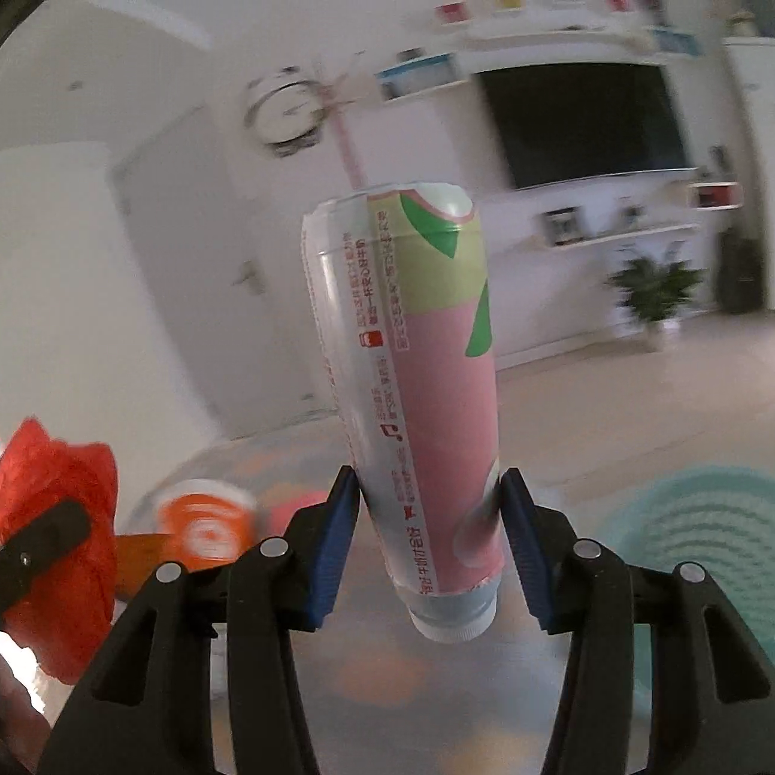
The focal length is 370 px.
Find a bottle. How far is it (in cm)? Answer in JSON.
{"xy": [419, 408], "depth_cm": 8.5}
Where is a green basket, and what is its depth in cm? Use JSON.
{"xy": [727, 557], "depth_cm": 29.3}
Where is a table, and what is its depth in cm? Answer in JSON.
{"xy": [374, 677], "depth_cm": 17.4}
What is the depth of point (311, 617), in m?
0.062
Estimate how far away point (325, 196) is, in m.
1.542
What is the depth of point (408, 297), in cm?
7.6
